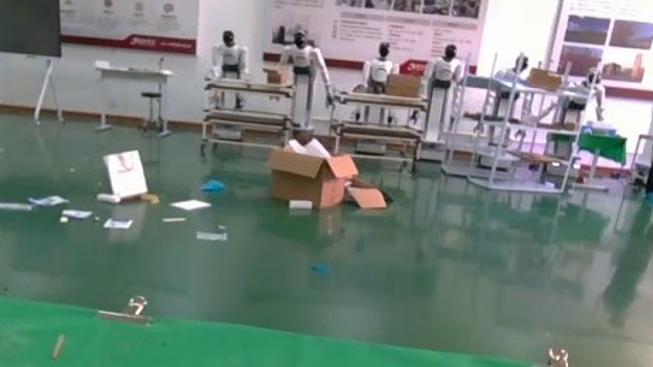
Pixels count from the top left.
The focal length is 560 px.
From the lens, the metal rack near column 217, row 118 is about 602 cm away.
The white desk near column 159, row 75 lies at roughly 604 cm from the camera.
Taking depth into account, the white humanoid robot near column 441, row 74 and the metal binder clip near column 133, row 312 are 555 cm apart.
